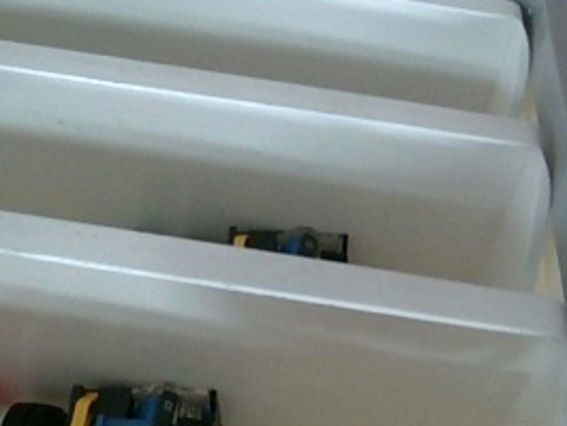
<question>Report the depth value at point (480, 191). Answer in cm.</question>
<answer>Point (480, 191) has a depth from the camera of 25.3cm.</answer>
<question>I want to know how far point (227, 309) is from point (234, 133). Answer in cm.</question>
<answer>The distance separating point (227, 309) and point (234, 133) is roughly 6.9cm.</answer>
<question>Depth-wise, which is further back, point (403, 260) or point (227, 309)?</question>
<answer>Between point (227, 309) and point (403, 260), the one that lies farther from the camera is point (403, 260).</answer>
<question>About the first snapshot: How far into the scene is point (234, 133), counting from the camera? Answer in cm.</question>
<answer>The z-distance from the camera to point (234, 133) is 25.5cm.</answer>
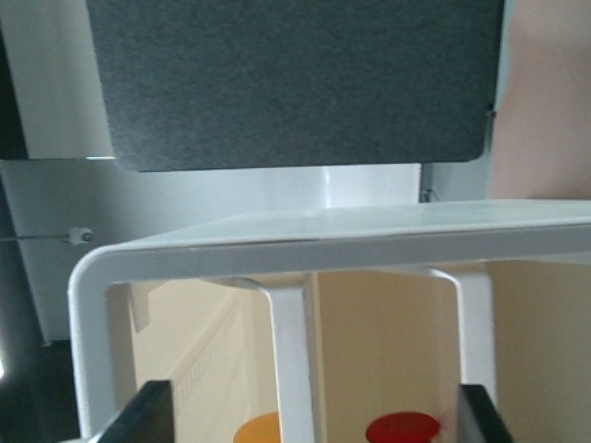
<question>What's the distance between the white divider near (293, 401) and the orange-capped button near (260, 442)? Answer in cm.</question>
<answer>The orange-capped button near (260, 442) lies at a distance from the white divider near (293, 401) of about 8.0cm.</answer>
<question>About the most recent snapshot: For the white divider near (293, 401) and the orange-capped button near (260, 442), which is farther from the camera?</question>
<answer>Checking the white divider near (293, 401) against the orange-capped button near (260, 442), the farther from the camera turns out to be the orange-capped button.</answer>
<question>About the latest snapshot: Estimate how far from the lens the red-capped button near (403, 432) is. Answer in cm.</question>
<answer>By my estimate, the red-capped button near (403, 432) is 26.5cm from the camera.</answer>
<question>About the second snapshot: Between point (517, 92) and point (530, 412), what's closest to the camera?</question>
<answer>Of point (517, 92) and point (530, 412), the camera is closer to point (530, 412).</answer>
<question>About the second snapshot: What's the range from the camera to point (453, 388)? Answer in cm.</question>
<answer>From where the picture was taken, point (453, 388) is about 22.3cm away.</answer>
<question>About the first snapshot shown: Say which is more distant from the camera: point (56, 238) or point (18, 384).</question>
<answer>Of the two, point (56, 238) and point (18, 384), the farther is point (18, 384).</answer>
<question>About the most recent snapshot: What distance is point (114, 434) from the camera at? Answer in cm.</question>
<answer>Point (114, 434) has a depth from the camera of 12.6cm.</answer>
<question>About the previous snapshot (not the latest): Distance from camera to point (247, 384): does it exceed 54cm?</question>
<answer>no</answer>
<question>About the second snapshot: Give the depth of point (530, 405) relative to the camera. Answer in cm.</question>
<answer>In camera coordinates, point (530, 405) has a depth of 27.1cm.</answer>
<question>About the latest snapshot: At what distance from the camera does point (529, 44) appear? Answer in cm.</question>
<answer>From where the picture was taken, point (529, 44) is about 49.4cm away.</answer>
